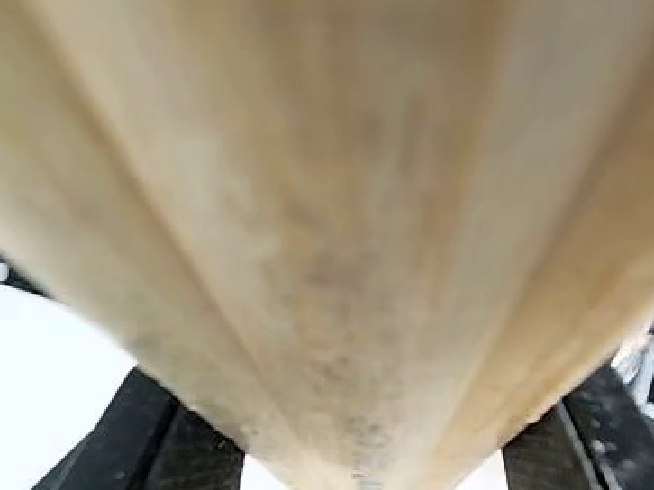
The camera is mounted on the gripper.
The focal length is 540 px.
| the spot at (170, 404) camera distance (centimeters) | 6.5 |
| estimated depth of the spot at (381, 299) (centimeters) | 5.3 |
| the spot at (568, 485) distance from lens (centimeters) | 5.9 |
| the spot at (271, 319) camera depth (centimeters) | 5.5 |
